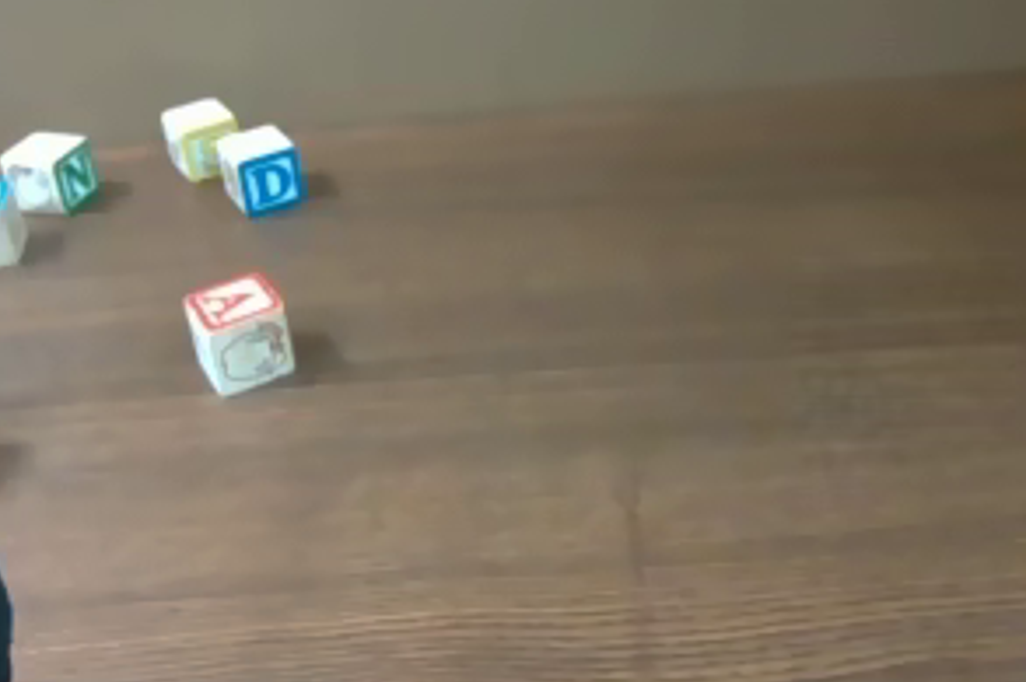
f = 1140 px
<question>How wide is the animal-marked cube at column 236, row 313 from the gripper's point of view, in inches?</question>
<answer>Just about 1.3 inches.</answer>
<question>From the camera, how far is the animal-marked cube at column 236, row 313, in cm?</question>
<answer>Its depth is about 42.0 centimeters.</answer>
